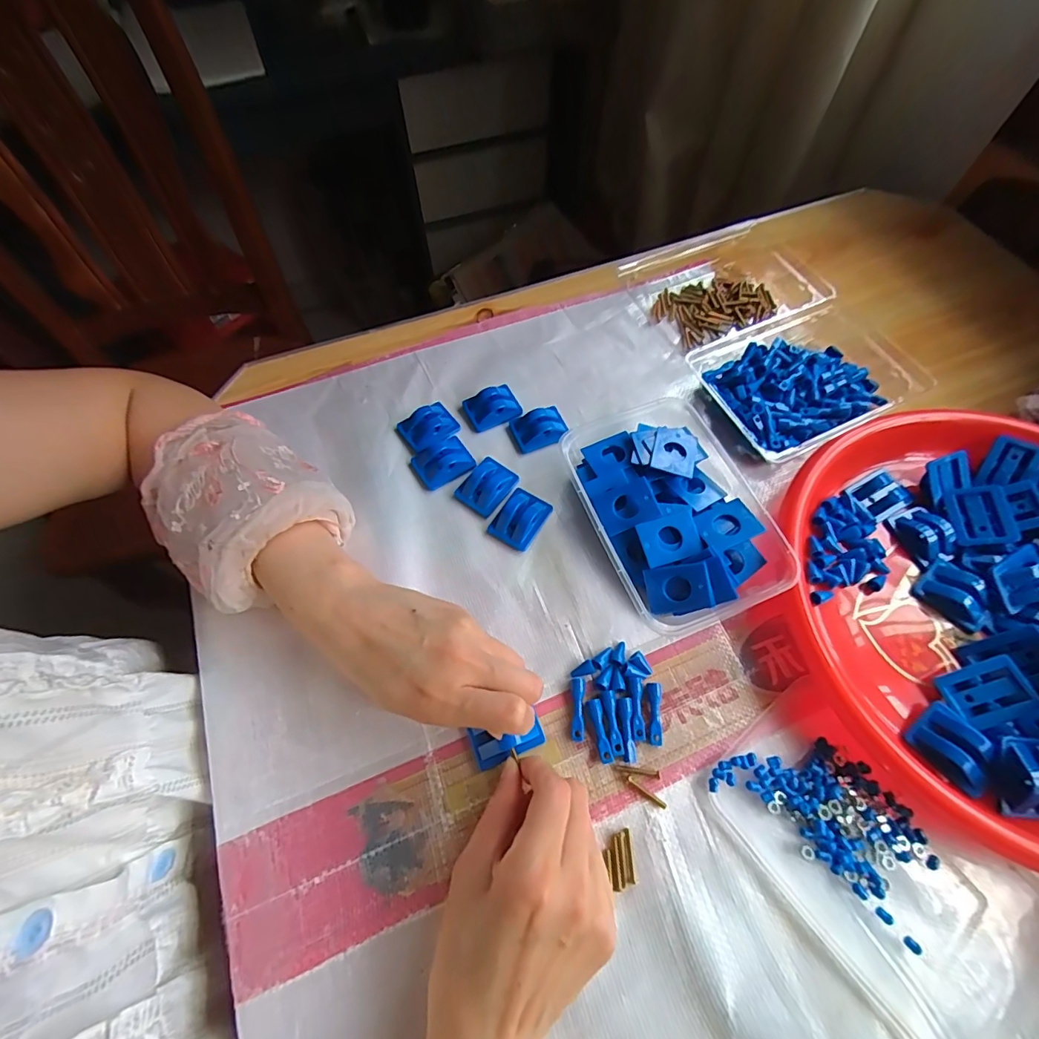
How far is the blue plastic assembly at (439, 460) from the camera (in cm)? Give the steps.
Endpoints: (416, 476), (467, 449)
Real size ~ 4.7 cm
Apparent size = sqrt((467 - 416)**2 + (476 - 449)**2) = 58 px
Focal length ~ 470 px
Depth = focal length * real size / apparent size = 470 * 4.7 / 58 = 38.1 cm
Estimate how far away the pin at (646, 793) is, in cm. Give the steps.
Endpoints: (626, 775), (665, 809)
Real size ~ 3.1 cm
Apparent size = sqrt((665 - 626)**2 + (809 - 775)**2) = 52 px
Depth = focal length * real size / apparent size = 470 * 3.1 / 52 = 28.0 cm
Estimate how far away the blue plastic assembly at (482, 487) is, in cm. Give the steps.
Endpoints: (505, 467), (469, 509)
Real size ~ 4.4 cm
Apparent size = sqrt((505 - 469)**2 + (509 - 467)**2) = 55 px
Depth = focal length * real size / apparent size = 470 * 4.4 / 55 = 37.6 cm
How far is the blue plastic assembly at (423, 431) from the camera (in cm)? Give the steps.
Endpoints: (404, 443), (449, 411)
Real size ~ 4.5 cm
Apparent size = sqrt((449 - 404)**2 + (443 - 411)**2) = 55 px
Depth = focal length * real size / apparent size = 470 * 4.5 / 55 = 38.5 cm
